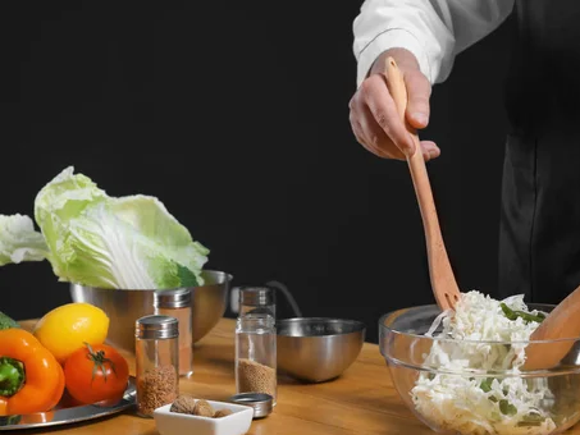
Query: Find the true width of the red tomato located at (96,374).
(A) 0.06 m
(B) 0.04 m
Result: (A) 0.06 m
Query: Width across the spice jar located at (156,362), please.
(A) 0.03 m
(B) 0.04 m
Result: (B) 0.04 m
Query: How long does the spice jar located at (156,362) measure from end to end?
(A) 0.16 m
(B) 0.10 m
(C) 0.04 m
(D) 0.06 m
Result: (B) 0.10 m
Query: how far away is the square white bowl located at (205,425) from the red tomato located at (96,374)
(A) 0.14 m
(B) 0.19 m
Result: (B) 0.19 m
